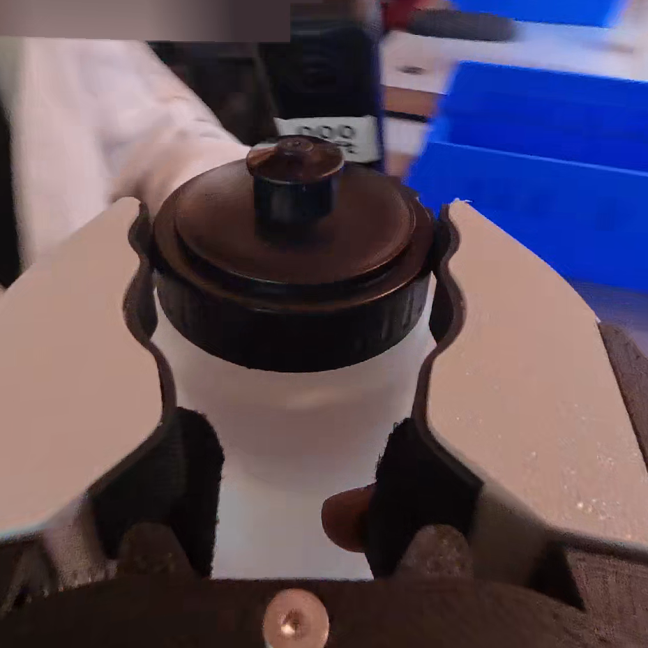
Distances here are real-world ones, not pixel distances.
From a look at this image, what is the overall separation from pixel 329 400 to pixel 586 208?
10.28 inches

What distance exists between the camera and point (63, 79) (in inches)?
11.27

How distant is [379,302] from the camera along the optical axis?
0.11 m

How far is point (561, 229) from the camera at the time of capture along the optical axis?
1.393 feet

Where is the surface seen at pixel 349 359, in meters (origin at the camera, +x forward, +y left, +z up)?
(0.117, -0.005, -0.006)

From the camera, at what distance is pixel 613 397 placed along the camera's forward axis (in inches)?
3.25

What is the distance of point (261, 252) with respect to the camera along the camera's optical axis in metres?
0.11

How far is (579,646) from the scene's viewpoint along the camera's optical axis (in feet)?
0.18

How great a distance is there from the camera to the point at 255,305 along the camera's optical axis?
10.8 cm

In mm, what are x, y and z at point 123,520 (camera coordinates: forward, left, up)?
(73, 25, -23)

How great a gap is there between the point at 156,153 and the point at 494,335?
1.210 feet

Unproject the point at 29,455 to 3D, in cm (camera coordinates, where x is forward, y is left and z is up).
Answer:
(7.0, 3.6, -1.5)

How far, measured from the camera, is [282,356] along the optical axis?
0.11 m

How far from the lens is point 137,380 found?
8.0cm
